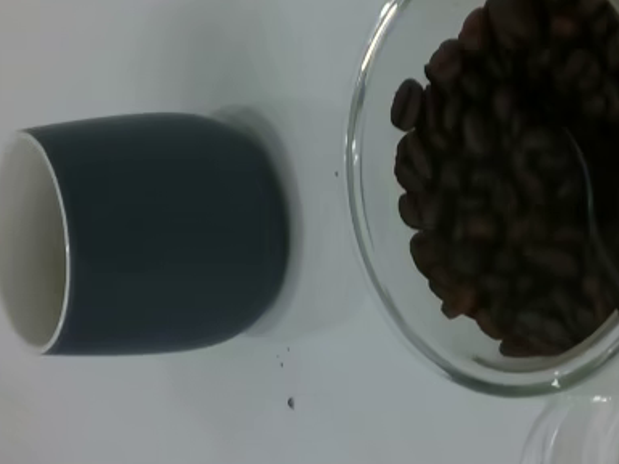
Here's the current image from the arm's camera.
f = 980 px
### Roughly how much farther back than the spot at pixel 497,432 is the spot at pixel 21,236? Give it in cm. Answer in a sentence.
Seen from the camera, the spot at pixel 21,236 lies further off than the spot at pixel 497,432 by about 8.2 centimeters.

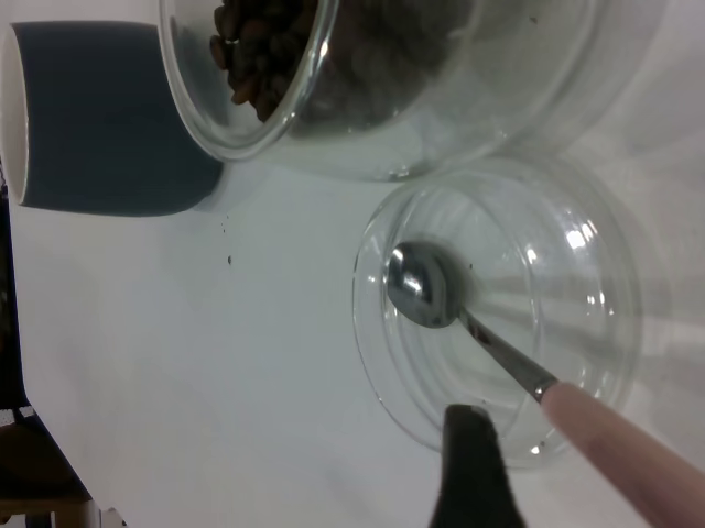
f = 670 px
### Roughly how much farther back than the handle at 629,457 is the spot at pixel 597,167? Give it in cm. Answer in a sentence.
Seen from the camera, the spot at pixel 597,167 lies further off than the handle at 629,457 by about 4.6 centimeters.

